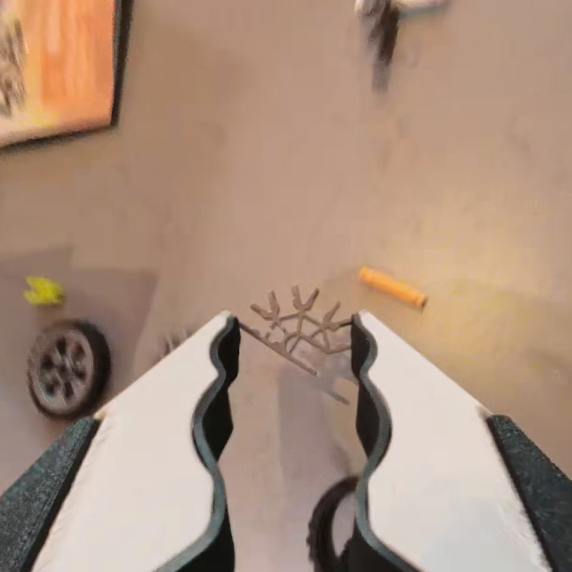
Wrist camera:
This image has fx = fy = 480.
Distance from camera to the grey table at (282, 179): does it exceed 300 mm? nope
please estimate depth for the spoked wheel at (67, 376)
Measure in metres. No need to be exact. 0.22 m
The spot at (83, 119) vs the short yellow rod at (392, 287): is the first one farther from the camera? yep
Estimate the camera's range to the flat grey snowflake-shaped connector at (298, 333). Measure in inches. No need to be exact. 7 in
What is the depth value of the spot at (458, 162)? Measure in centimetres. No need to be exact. 18 cm
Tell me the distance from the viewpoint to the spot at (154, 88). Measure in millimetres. 251 mm
